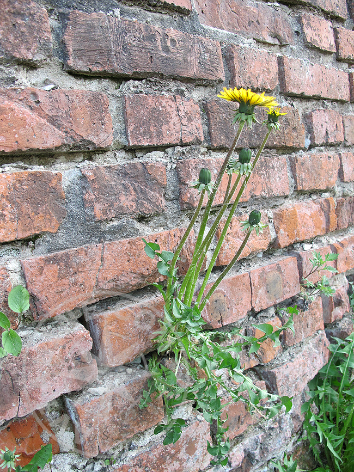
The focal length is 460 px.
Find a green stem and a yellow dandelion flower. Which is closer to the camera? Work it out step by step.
Green stem: at (229, 219), depth ≈ 49.9 cm
Yellow dandelion flower: at (247, 103), depth ≈ 43.4 cm
Depths: 43.4 < 49.9
Answer: yellow dandelion flower
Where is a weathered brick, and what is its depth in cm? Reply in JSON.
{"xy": [95, 271], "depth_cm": 48.9}
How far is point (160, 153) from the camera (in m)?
0.544
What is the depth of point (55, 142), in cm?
46.7
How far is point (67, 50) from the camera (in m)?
0.471
